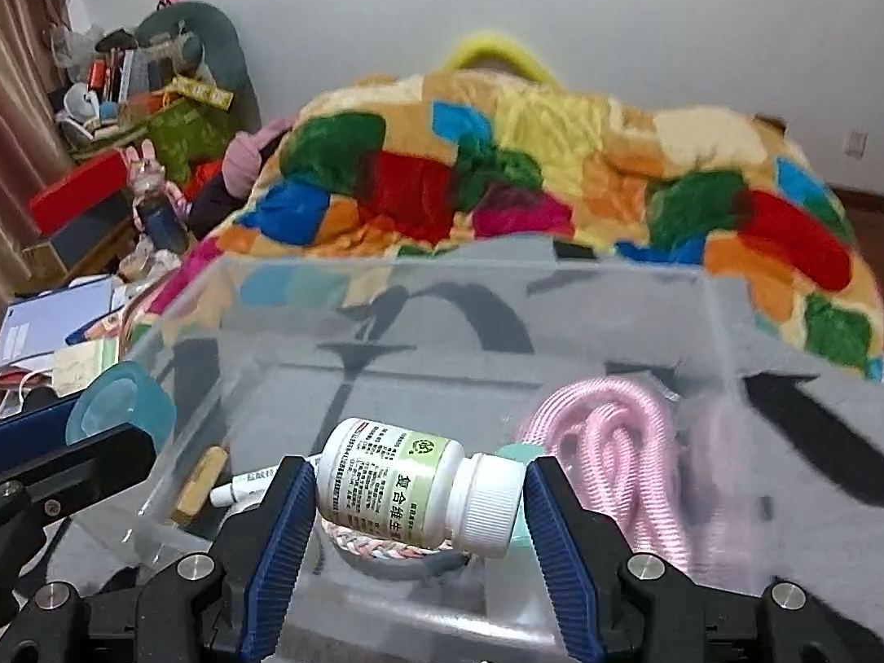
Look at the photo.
> Across, is the white bottle at (386, 480) bigger than 1 centimeter?
yep
> how long is the thing, the white bottle at (386, 480)
5.0 centimeters
> How far into the scene is the white bottle at (386, 480), counting from the camera?
11.4 centimeters
> Estimate how far from the lens the colourful quilt at (427, 164) is.
66.1 centimeters
